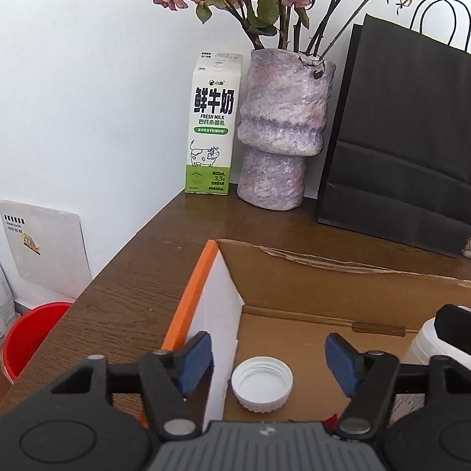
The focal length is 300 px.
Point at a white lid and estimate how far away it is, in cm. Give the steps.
Pixel: (262, 383)
Endpoints: (230, 384), (293, 384)
Span in pixels = 293 - 230 = 63 px
True span ≈ 4.3 cm
Distance from the camera = focal length · true span / span in pixels = 300 · 4.3 / 63 = 20.5 cm
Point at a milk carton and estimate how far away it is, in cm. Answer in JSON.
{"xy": [213, 126], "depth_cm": 41.9}
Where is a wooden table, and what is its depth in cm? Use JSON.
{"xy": [143, 278], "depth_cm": 29.2}
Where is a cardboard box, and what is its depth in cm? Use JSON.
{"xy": [371, 286], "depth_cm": 25.2}
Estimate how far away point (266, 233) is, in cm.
41.2
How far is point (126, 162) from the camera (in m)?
0.572
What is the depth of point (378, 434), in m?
0.057
